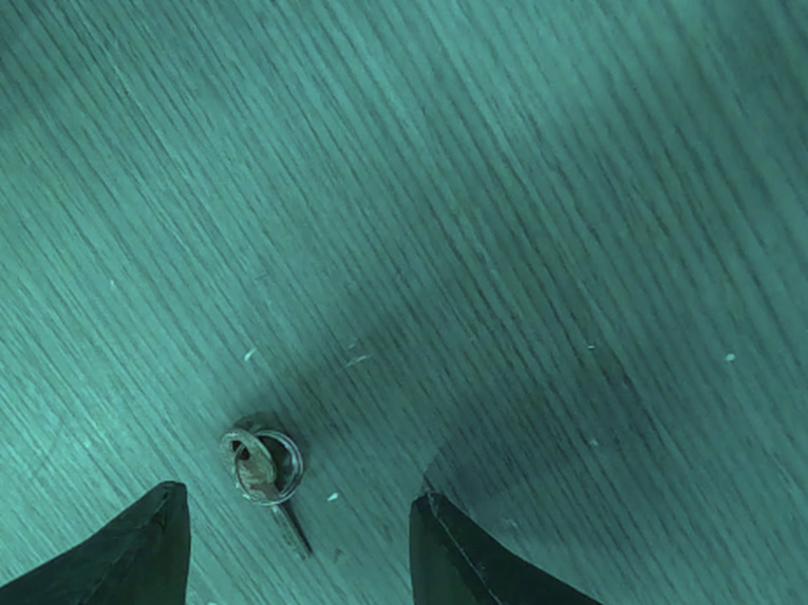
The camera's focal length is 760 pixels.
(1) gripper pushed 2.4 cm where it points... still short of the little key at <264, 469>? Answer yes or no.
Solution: no
